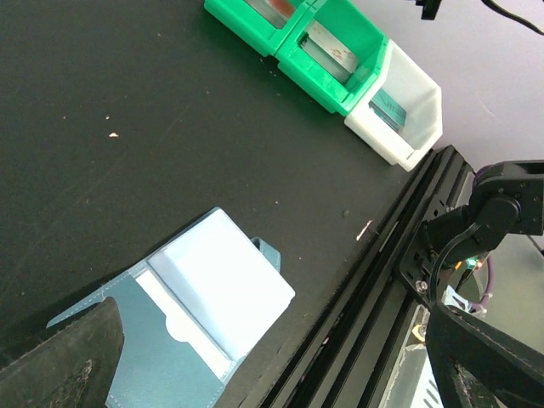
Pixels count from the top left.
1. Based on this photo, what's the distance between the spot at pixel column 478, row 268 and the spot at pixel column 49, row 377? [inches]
20.9 in.
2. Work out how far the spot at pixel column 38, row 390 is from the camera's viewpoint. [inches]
2.5 in.
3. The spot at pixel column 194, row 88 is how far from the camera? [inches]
13.7 in.
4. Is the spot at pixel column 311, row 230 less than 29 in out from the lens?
Yep.
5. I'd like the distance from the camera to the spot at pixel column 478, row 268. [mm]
472 mm.
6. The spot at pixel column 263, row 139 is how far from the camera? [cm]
37.0 cm.
